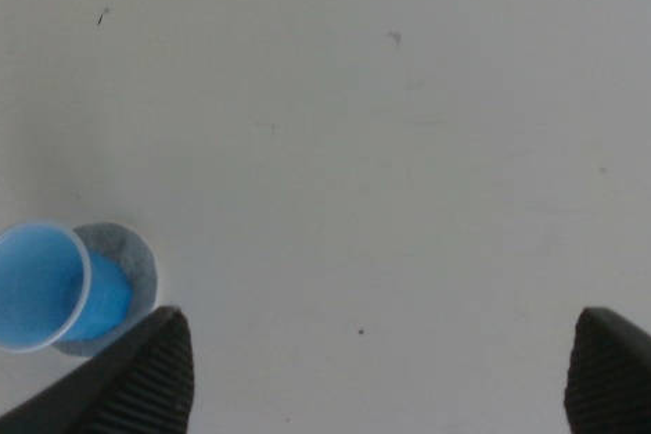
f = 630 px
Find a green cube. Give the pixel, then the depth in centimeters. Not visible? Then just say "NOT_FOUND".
NOT_FOUND
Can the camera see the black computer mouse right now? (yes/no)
no
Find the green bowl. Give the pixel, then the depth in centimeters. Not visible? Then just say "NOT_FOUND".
NOT_FOUND
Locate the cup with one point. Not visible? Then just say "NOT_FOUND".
(36, 286)
